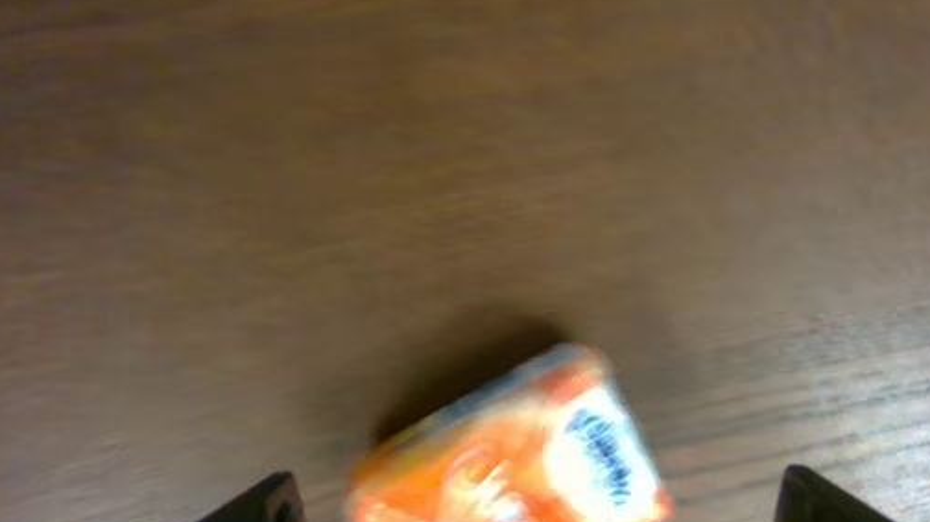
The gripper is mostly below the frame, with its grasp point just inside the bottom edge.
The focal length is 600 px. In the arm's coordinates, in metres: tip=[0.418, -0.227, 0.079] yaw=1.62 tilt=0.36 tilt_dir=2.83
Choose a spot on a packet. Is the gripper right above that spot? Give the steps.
Packet: pixel (512, 489)
Where the gripper would land: (510, 396)
Error right in the image ≈ 0.000 m
Error up in the image ≈ -0.023 m
Image right, in the arm's axes = (cos(yaw), sin(yaw)) = (cos(1.62), sin(1.62)) = (-0.049, 0.999)
Image up, in the arm's axes = (-sin(yaw), cos(yaw)) = (-0.999, -0.049)
Move = error right × image right + error up × image up = 0.000 × (-0.049, 0.999) + (-0.023) × (-0.999, -0.049) = (0.023, 0.001) m
Target = tip + move = (0.418, -0.227) + (0.023, 0.001) = (0.441, -0.226) m
Distance to move = √(0.023² + 0.001²) = 0.023 m
Lined up (within 0.02 m)? 0.023 ≥ 0.02, so no
